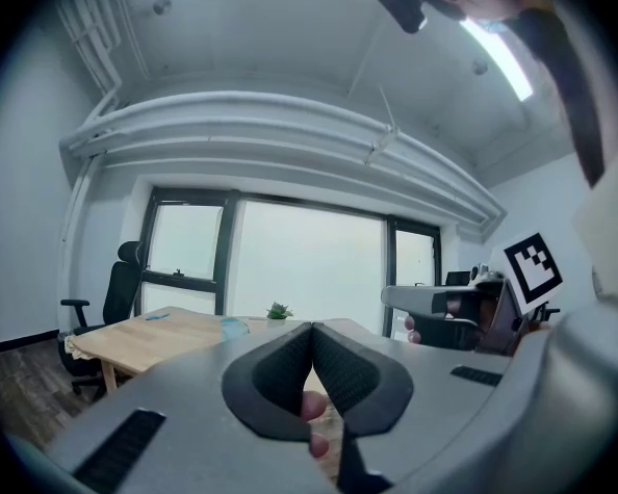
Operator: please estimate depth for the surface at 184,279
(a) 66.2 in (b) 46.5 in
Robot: b
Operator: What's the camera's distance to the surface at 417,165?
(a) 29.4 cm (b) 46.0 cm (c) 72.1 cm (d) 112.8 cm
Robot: d
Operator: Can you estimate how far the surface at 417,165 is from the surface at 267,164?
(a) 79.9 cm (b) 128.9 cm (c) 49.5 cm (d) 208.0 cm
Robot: b
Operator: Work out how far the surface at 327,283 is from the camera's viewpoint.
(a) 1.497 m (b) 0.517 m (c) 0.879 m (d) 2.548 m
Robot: a
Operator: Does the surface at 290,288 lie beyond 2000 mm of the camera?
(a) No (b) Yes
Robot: a
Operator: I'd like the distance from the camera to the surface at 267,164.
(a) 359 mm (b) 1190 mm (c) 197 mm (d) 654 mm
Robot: b
